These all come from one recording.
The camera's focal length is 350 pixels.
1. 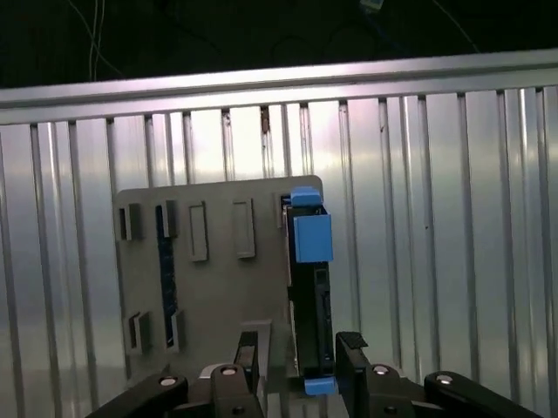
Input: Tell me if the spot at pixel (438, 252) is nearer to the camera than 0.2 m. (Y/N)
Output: N
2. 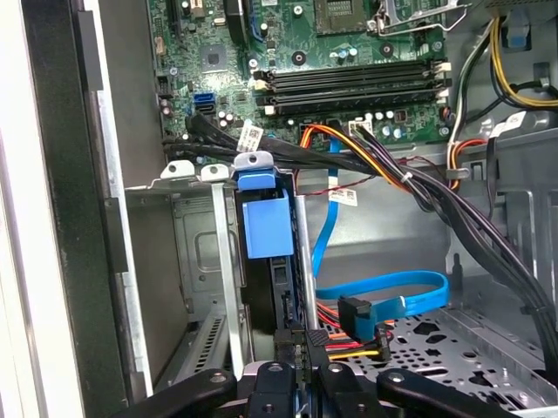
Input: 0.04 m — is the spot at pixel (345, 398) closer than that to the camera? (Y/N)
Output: N
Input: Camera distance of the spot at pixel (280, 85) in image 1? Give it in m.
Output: approximately 0.358 m
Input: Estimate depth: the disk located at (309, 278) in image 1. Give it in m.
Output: approximately 0.198 m
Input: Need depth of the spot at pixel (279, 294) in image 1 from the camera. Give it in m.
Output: approximately 0.347 m
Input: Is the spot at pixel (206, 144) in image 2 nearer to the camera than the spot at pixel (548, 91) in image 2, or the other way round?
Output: the spot at pixel (206, 144) in image 2
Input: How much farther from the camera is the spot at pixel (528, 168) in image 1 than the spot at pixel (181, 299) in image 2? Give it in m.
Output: 0.054 m
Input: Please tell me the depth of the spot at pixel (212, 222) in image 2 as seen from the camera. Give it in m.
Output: approximately 0.313 m
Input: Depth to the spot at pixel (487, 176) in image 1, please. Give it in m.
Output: approximately 0.351 m
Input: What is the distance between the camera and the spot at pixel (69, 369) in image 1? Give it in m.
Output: approximately 0.363 m
